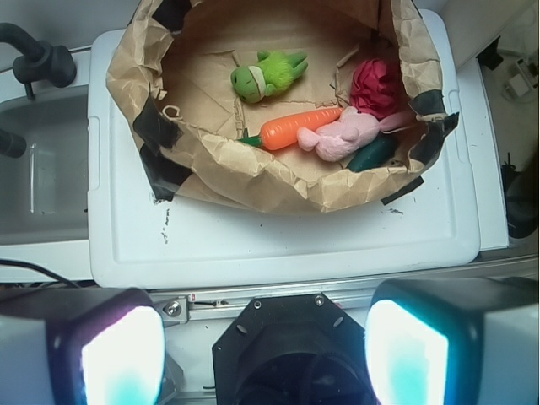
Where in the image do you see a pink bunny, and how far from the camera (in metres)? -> (342, 137), 0.297 m
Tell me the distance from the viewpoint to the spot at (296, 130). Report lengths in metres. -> about 0.313 m
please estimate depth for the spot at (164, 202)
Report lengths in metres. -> about 0.351 m
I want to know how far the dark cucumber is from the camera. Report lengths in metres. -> about 0.300 m
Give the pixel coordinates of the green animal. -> (267, 74)
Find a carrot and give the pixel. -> (294, 127)
